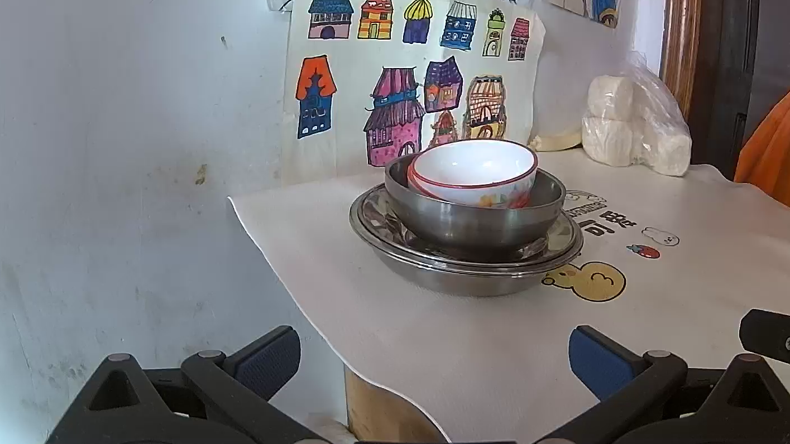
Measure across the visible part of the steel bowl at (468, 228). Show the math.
Actual size ≈ 10.7 cm
Edge pixels: (390, 197), (557, 217)
Size in the image = √((557 - 390)² + (217 - 197)²) = 168 px
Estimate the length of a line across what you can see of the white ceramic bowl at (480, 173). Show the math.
Actual size ≈ 8.6 cm
Edge pixels: (408, 168), (535, 176)
Size in the image = √((535 - 408)² + (176 - 168)²) = 127 px
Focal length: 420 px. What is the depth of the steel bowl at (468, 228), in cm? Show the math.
Distance from the camera = focal length × actual size / size in the image = 420 × 10.7 / 168 = 26.8 cm
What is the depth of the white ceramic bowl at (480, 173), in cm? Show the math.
Distance from the camera = focal length × actual size / size in the image = 420 × 8.6 / 127 = 28.4 cm
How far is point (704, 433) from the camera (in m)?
0.055
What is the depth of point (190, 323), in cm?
37.4
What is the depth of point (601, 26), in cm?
64.3
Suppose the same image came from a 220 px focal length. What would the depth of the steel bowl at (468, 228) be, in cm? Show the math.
Distance from the camera = focal length × actual size / size in the image = 220 × 10.7 / 168 = 14.0 cm
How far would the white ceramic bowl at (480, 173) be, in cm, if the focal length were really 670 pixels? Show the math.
Distance from the camera = focal length × actual size / size in the image = 670 × 8.6 / 127 = 45.4 cm
